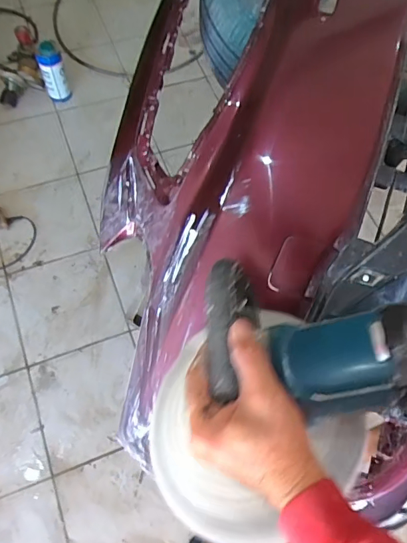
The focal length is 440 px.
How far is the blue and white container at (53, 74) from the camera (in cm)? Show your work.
Opposite edges: (43, 41), (63, 102)
True span ≈ 22.7 cm
Span in the image = √((63 - 43)² + (102 - 41)²) = 64 px
Distance = focal length × true span / span in the image = 440 × 22.7 / 64 = 156.1 cm
